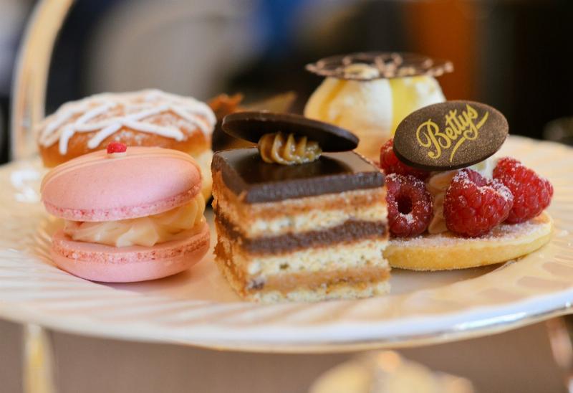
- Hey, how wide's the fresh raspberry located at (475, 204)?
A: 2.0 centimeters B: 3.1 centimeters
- A: 2.0 centimeters
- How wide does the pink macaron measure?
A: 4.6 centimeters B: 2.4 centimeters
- A: 4.6 centimeters
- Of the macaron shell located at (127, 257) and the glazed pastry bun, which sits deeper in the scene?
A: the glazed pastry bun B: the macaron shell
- A: the glazed pastry bun
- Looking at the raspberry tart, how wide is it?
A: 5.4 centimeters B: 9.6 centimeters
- A: 5.4 centimeters
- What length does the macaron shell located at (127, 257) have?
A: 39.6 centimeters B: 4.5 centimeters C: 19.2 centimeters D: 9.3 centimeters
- B: 4.5 centimeters
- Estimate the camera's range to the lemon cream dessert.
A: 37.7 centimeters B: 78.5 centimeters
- A: 37.7 centimeters
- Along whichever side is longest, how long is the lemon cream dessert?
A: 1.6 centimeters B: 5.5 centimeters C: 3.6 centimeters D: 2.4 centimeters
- B: 5.5 centimeters
